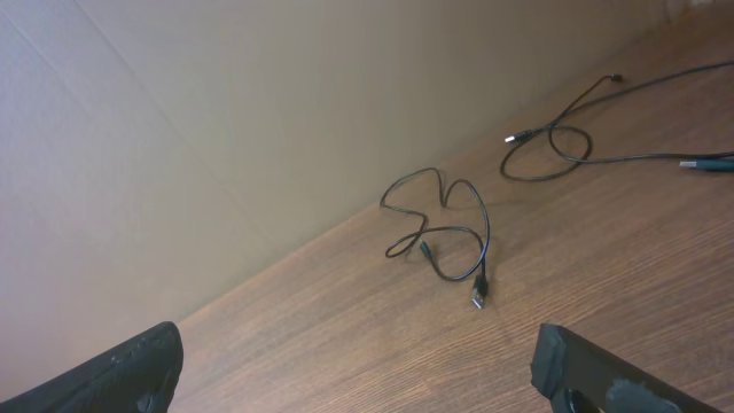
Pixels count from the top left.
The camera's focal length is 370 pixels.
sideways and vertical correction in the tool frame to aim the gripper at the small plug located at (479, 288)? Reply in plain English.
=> Move the gripper 4.1 inches right and 5.4 inches down.
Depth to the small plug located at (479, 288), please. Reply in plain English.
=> 13.3 inches, roughly.
